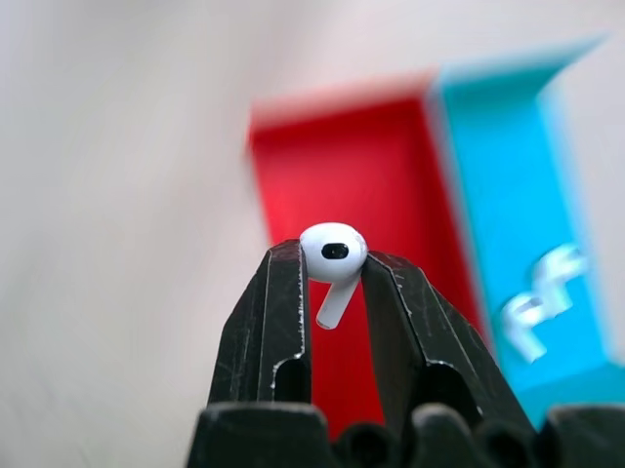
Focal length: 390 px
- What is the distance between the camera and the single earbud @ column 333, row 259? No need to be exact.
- 10cm.
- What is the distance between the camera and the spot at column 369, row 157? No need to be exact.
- 17cm.
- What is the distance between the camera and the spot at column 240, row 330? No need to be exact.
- 7cm.
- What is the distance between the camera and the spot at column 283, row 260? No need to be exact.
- 8cm.
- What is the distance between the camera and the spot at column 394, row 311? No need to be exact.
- 7cm.
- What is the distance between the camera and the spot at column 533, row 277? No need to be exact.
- 18cm.
